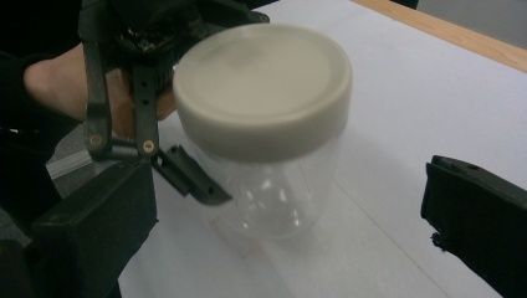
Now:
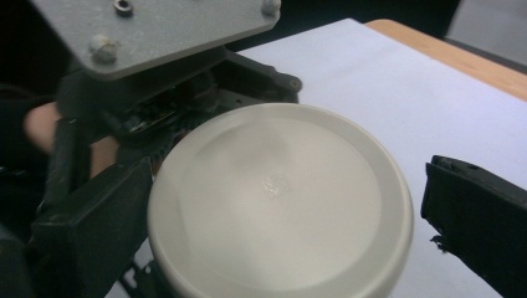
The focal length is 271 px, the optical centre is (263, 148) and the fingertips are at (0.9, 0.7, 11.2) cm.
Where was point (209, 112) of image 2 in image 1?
[200, 38]
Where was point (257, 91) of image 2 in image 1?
[234, 25]
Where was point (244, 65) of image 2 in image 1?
[221, 2]
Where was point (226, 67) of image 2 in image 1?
[208, 4]
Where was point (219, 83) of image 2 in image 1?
[204, 18]
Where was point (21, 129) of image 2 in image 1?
[23, 84]
